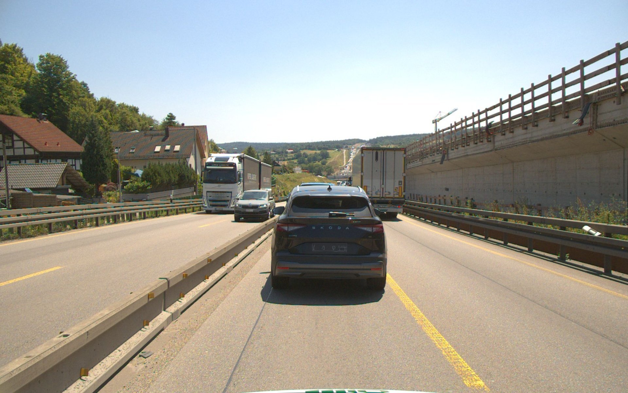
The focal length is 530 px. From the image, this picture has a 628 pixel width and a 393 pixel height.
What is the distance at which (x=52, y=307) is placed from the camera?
7.08 m

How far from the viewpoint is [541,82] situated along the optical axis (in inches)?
827

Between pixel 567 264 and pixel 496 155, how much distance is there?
17159mm

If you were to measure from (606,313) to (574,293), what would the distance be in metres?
1.38

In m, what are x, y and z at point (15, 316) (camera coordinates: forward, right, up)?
(6.48, -3.72, -1.44)

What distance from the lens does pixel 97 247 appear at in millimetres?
14421

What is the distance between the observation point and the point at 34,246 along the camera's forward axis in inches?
580

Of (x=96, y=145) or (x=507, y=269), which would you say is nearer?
(x=507, y=269)

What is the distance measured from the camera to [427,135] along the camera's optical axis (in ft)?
141

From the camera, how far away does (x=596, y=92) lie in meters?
17.1

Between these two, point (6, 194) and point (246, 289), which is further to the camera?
point (6, 194)

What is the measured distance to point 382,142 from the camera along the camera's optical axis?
98.7 ft

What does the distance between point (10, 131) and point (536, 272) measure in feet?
197

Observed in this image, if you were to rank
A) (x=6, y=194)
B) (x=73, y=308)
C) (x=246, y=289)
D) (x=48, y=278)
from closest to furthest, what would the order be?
1. (x=73, y=308)
2. (x=246, y=289)
3. (x=48, y=278)
4. (x=6, y=194)

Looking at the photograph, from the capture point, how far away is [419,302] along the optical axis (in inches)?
293

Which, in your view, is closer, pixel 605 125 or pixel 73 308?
pixel 73 308

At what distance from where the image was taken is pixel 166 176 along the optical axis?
60358mm

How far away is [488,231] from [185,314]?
16585 millimetres

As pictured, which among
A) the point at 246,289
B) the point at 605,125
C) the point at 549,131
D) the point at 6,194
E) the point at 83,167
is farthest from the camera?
the point at 83,167

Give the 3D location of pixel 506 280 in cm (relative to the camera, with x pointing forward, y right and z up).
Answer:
(938, 333, -147)

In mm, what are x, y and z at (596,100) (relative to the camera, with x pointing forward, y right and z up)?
(17126, 8996, 2867)

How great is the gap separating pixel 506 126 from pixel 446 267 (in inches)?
648

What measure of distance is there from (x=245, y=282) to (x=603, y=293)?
5.78 metres
